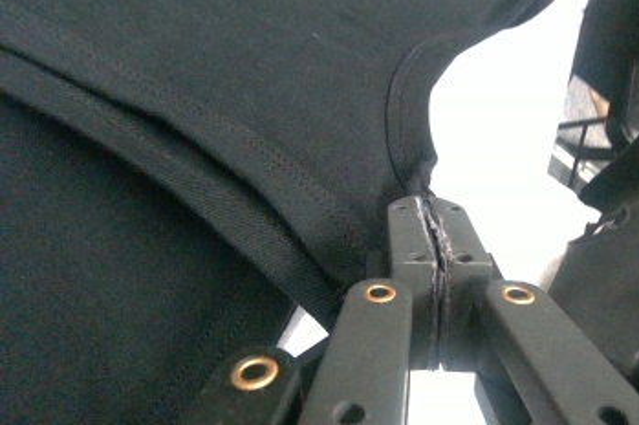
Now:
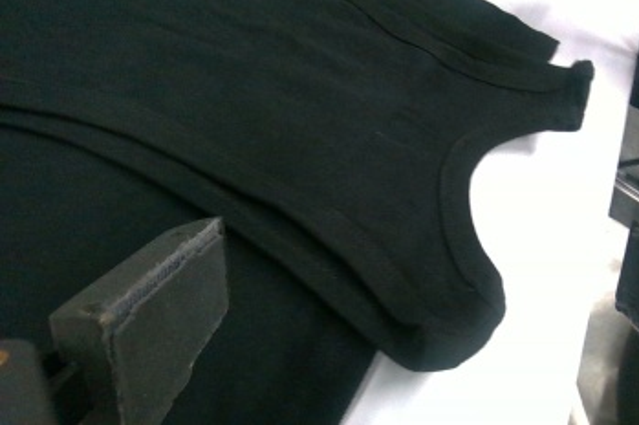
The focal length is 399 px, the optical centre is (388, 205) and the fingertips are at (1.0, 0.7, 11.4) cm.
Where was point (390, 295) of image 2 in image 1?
[316, 226]
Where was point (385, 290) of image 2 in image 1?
[309, 219]
